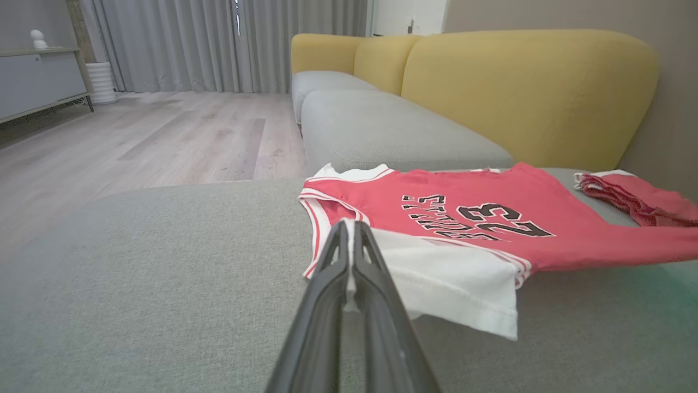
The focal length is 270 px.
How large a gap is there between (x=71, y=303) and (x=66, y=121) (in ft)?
8.635

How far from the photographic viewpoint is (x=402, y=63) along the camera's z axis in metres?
1.602

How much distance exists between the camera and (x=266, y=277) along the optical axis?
25.2cm

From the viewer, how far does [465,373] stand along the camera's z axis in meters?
0.192

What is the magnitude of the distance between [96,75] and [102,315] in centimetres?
318.6

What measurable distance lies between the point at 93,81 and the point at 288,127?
1.929 meters

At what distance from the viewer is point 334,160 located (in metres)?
0.693

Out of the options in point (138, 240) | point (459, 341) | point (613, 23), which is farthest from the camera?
point (613, 23)

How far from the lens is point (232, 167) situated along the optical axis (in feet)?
4.516

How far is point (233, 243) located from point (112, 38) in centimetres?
392.8

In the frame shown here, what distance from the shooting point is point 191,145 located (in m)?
1.603

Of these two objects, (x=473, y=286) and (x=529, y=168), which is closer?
(x=473, y=286)

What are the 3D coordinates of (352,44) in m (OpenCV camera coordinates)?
(0.038, -1.558, 2.511)

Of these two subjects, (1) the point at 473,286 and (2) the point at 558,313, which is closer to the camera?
(1) the point at 473,286

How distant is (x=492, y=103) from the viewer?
0.909 meters

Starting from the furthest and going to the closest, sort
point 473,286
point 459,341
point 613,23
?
point 613,23 > point 459,341 > point 473,286

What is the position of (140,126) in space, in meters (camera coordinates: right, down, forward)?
(-1.503, -0.588, 1.882)

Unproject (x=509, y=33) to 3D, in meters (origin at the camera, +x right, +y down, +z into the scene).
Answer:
(0.561, -0.610, 0.903)

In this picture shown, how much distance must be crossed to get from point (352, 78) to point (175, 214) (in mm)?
2060

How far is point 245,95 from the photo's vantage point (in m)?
3.074

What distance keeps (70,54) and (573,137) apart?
3.136 metres

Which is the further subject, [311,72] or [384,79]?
[311,72]

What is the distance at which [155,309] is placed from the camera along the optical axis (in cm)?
21.9
